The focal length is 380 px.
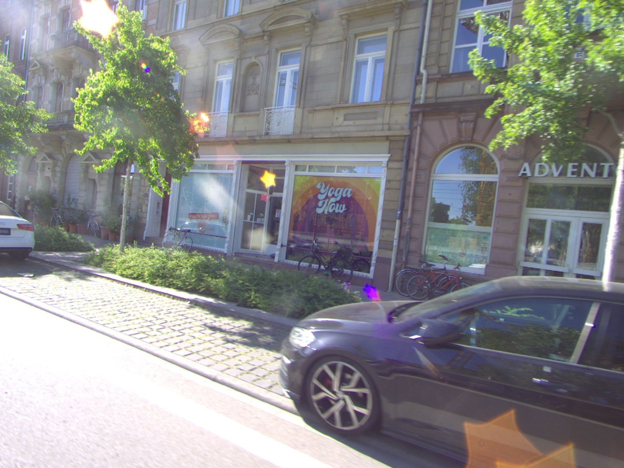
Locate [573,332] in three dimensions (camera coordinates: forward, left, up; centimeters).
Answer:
(360, -242, -88)

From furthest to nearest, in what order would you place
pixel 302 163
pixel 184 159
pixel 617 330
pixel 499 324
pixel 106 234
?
pixel 106 234, pixel 302 163, pixel 184 159, pixel 499 324, pixel 617 330

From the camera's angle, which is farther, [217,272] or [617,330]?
[217,272]

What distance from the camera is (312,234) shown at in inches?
500

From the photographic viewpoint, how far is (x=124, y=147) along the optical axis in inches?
344

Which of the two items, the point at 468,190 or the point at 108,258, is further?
the point at 468,190

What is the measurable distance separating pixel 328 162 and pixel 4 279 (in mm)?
8756

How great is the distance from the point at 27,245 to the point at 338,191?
8.41 m

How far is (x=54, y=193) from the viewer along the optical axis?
20754 mm

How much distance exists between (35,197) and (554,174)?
2312 centimetres

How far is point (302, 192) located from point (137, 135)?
5567 mm

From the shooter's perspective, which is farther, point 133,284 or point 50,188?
point 50,188

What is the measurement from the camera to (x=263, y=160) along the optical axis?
13.5 m

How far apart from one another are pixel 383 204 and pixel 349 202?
4.11 ft

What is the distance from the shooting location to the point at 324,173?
12.5m

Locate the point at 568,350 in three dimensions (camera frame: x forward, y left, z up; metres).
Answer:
(3.59, -2.37, -1.03)

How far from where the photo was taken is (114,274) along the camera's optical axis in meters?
8.66

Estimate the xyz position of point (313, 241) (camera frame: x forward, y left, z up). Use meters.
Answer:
(11.78, -0.05, -0.22)

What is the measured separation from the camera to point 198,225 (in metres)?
15.4

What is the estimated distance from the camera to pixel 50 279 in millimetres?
7816

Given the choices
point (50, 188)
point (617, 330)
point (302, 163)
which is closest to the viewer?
point (617, 330)

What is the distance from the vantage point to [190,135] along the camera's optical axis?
9713mm

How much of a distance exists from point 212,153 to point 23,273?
8.12 metres
